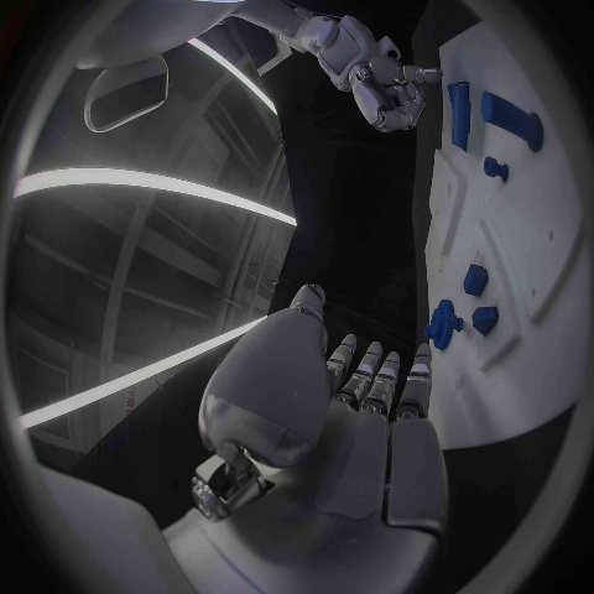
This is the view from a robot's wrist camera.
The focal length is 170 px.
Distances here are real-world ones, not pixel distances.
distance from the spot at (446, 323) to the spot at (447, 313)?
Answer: 1.1 cm
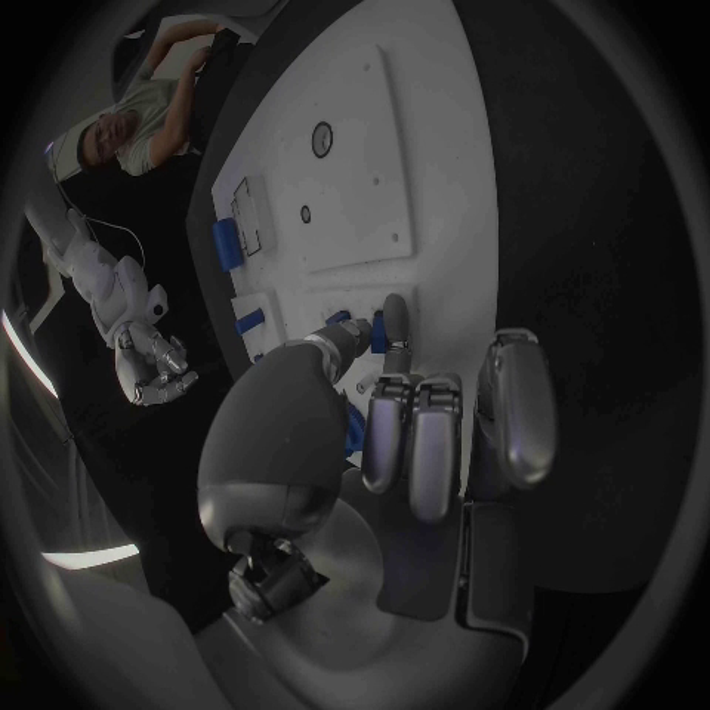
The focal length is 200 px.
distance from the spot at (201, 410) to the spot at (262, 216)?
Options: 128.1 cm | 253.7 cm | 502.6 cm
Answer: 128.1 cm
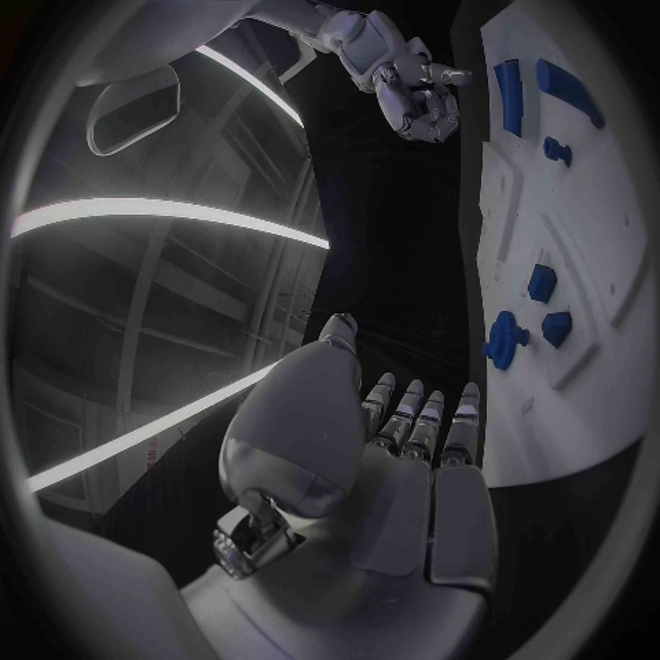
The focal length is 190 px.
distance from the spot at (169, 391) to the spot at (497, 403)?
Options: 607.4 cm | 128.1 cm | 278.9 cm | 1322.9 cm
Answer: 278.9 cm
